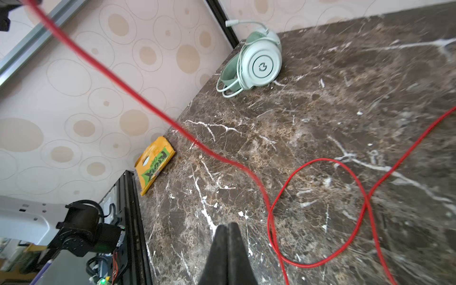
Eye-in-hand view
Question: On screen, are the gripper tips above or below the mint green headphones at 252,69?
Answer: below

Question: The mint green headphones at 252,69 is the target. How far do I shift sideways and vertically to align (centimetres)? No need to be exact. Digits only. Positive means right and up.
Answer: [7, 6]

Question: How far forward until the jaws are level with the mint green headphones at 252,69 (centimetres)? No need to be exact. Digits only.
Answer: 37

